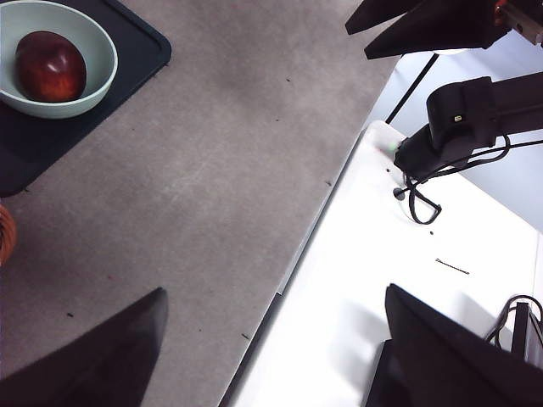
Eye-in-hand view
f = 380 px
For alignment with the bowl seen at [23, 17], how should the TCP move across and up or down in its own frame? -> left by 24.6 cm / up by 11.0 cm
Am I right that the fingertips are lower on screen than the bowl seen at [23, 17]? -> yes
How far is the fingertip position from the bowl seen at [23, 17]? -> 40.6 cm
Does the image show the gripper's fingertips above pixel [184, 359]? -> yes
